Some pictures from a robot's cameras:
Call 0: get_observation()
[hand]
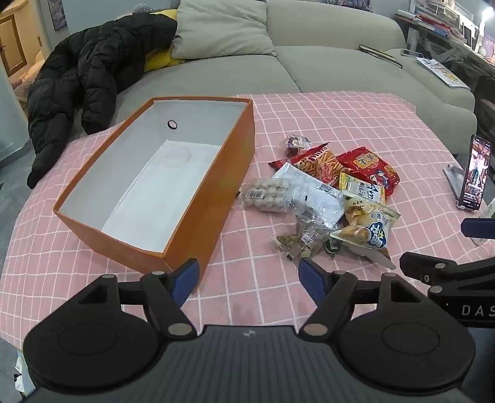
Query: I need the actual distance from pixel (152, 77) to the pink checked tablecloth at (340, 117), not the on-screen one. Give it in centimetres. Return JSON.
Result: {"value_cm": 70.3}
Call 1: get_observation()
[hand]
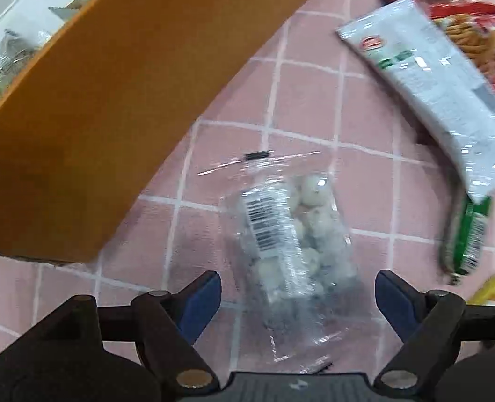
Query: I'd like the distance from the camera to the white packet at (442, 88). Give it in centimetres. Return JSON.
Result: {"value_cm": 16.6}
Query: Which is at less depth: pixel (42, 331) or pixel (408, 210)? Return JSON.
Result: {"value": "pixel (42, 331)"}
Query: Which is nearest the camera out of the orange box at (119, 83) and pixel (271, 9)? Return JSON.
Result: {"value": "orange box at (119, 83)"}
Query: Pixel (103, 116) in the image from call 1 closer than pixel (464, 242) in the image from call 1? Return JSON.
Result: {"value": true}
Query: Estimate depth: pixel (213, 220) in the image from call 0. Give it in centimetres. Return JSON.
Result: {"value_cm": 28.9}
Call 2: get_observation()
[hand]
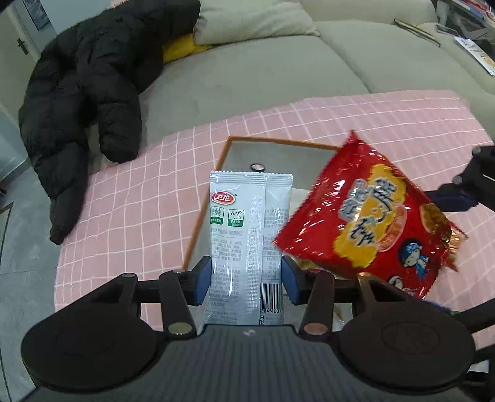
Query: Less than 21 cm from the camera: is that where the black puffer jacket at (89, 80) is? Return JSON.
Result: {"value": false}
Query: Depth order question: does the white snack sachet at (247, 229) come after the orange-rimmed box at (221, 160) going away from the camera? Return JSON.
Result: {"value": false}
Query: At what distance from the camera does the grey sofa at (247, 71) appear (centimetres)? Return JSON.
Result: {"value_cm": 54.9}
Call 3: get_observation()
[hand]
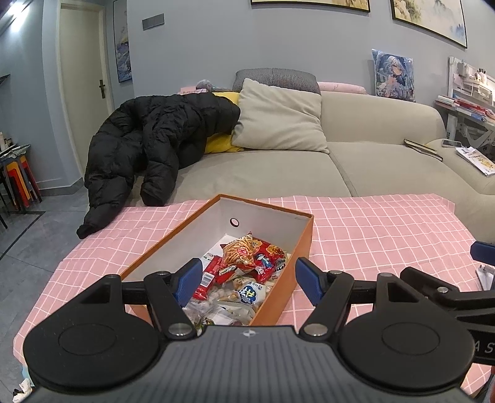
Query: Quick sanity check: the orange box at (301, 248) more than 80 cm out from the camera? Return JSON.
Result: {"value": false}
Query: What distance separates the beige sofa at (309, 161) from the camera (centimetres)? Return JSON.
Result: {"value_cm": 89.2}
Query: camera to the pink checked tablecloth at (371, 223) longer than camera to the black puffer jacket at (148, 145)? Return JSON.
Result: {"value": false}
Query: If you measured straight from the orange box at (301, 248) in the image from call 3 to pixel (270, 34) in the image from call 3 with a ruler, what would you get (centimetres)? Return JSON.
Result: {"value_cm": 134.1}
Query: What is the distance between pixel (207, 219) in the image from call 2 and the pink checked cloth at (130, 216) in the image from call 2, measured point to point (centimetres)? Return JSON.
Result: {"value_cm": 21.4}
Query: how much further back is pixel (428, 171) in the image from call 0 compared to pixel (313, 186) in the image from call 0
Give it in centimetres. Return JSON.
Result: {"value_cm": 5.4}
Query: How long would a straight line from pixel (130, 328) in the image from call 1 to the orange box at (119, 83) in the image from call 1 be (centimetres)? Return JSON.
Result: {"value_cm": 7.3}
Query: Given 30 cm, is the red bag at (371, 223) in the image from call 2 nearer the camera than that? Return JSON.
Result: {"value": true}
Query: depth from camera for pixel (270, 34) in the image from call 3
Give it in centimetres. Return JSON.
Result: {"value_cm": 110.2}
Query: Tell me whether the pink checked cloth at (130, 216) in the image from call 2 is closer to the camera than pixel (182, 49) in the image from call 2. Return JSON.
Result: {"value": true}
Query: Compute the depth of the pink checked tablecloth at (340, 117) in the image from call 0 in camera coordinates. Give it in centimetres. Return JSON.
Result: {"value_cm": 50.9}
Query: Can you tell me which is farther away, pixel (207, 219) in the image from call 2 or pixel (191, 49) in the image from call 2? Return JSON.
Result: {"value": "pixel (191, 49) in the image from call 2"}
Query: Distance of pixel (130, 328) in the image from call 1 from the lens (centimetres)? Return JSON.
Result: {"value_cm": 8.8}
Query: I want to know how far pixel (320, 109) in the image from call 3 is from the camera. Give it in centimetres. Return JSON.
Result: {"value_cm": 110.8}
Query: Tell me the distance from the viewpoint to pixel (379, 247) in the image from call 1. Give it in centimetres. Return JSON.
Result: {"value_cm": 17.7}
